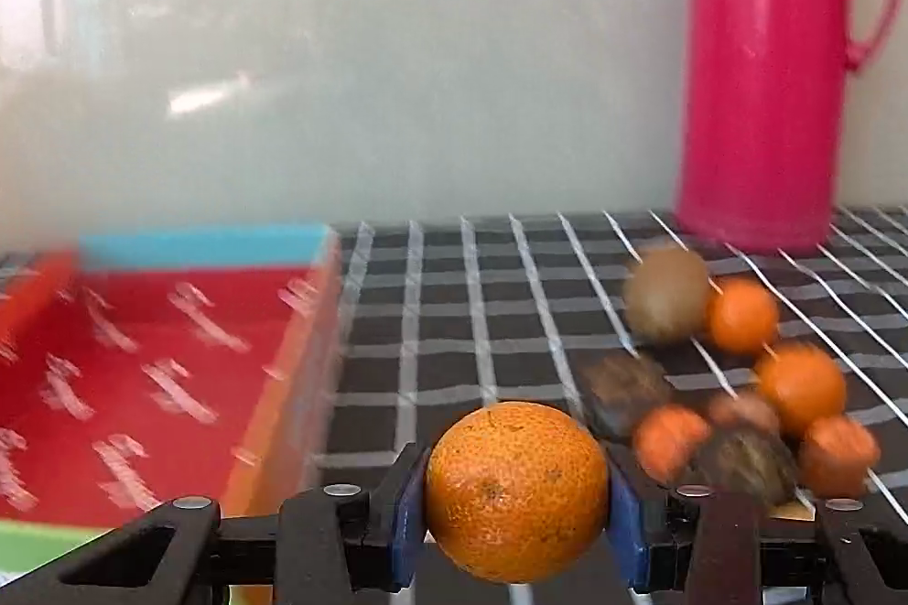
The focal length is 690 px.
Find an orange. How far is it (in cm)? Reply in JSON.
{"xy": [515, 475], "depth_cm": 11.4}
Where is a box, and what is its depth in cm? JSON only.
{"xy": [134, 372], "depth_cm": 31.9}
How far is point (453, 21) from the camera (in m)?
0.52
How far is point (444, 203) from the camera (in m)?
0.58
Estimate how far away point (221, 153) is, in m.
0.54
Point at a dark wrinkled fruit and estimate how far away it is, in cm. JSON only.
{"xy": [744, 459], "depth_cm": 22.5}
